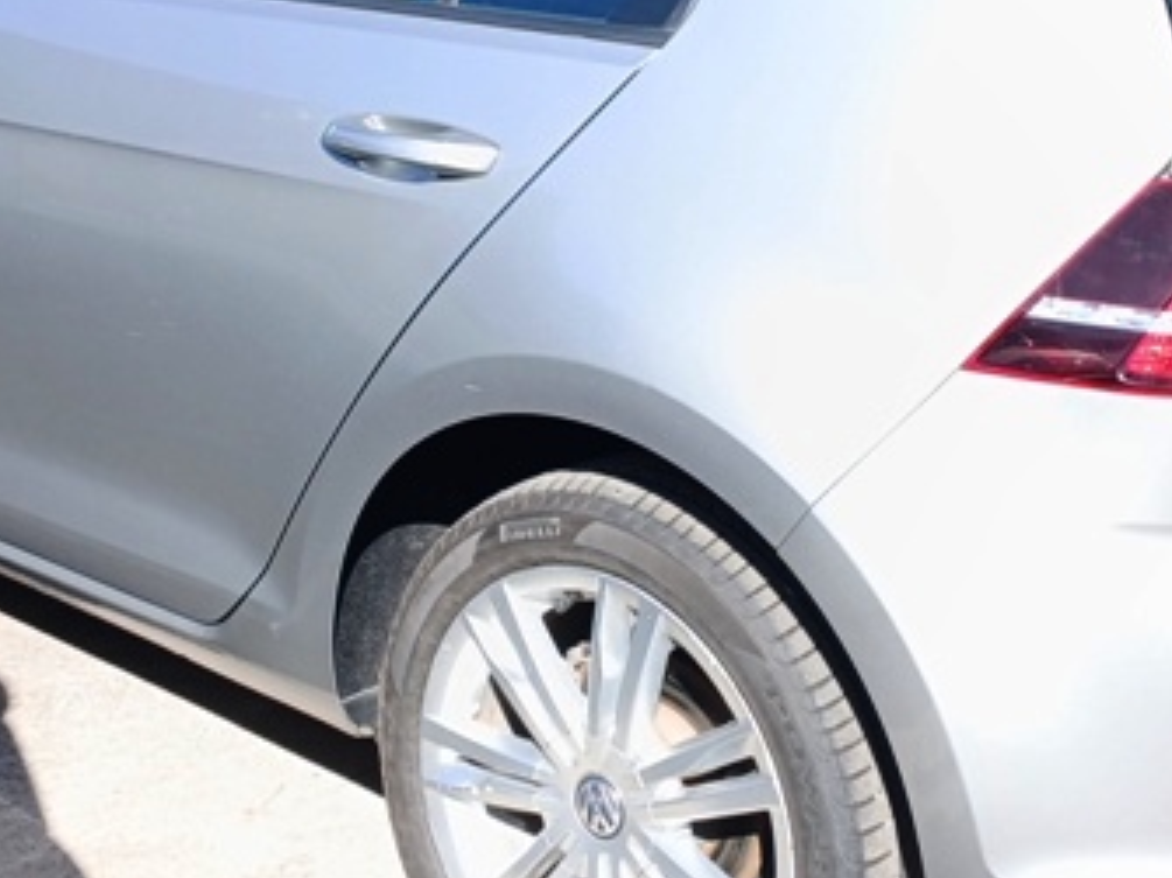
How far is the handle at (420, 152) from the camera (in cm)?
191.6
